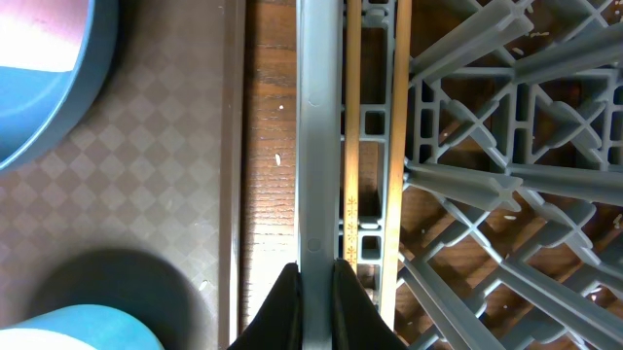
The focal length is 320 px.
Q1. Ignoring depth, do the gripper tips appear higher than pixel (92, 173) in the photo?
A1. No.

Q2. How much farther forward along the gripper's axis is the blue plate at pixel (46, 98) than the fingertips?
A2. Approx. 10.6 centimeters.

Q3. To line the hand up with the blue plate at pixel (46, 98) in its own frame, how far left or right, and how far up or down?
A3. 15.0 centimeters left, then 3.6 centimeters up.

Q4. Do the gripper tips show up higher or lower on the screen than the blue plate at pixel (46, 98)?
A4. Lower.

